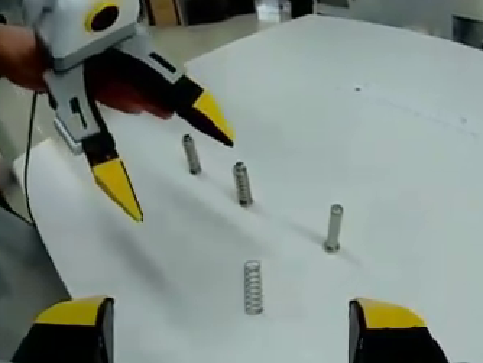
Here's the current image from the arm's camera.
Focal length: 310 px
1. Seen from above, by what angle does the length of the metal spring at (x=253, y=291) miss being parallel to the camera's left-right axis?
89°
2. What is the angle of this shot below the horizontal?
40°
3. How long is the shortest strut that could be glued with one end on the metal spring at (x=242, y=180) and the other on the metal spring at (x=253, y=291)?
8.0 cm
